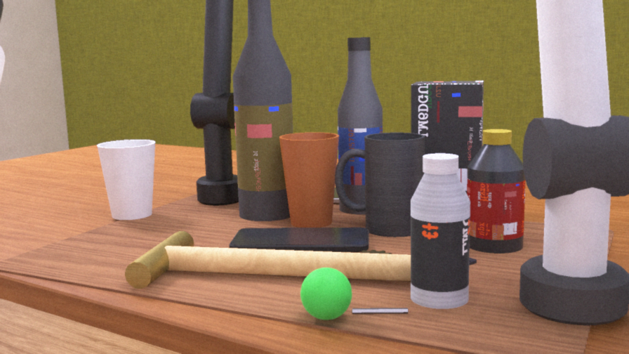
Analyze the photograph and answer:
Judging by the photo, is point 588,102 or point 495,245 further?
point 495,245

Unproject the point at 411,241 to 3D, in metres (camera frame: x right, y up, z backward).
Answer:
(0.085, -0.057, -0.600)

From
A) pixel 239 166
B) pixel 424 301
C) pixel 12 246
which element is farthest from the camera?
pixel 239 166

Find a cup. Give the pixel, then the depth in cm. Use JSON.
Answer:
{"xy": [309, 176], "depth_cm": 83.6}

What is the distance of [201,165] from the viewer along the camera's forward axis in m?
1.34

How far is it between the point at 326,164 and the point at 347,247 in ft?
0.42

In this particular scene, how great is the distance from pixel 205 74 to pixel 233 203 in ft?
0.62

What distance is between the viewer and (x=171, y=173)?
1.26 meters

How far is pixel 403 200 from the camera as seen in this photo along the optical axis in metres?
0.80

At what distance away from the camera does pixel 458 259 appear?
58.3 centimetres

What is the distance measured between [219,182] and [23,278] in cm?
33.6

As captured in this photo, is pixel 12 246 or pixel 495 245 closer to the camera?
pixel 495 245

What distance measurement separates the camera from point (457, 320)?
563 mm

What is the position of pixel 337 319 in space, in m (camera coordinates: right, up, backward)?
(0.019, -0.118, -0.571)

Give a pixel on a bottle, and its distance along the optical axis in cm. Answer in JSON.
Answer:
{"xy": [496, 195], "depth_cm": 72.4}

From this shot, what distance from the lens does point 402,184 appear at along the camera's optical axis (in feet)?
2.61

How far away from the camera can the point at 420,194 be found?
1.917 feet

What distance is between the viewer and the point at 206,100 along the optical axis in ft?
3.19

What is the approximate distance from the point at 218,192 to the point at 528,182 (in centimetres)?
51.3

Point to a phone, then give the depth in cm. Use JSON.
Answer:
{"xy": [302, 239], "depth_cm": 77.9}

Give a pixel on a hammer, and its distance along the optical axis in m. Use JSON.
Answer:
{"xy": [260, 262], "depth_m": 0.673}
